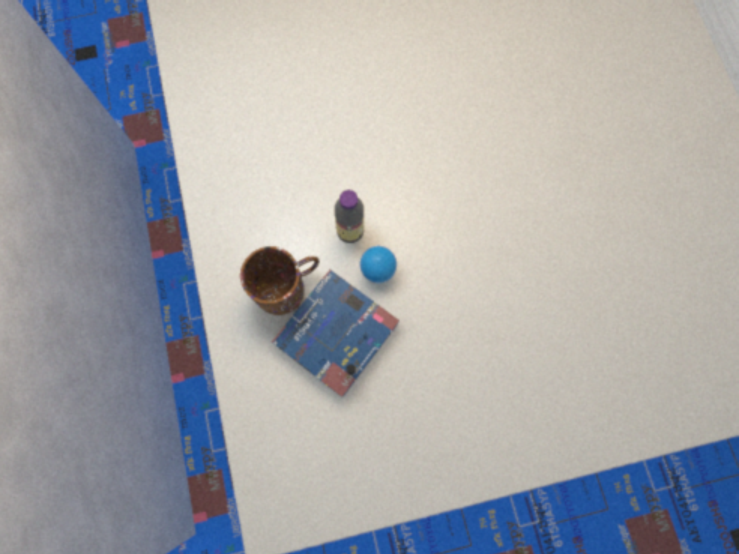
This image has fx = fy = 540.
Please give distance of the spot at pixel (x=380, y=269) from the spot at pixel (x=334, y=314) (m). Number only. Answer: 0.114
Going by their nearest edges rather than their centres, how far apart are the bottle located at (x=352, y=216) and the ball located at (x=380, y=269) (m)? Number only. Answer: 0.033
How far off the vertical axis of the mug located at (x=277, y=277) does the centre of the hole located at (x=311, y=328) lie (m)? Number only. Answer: 0.099
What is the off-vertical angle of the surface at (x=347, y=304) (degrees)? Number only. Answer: 90
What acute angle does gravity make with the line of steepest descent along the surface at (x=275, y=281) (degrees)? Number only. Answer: 90
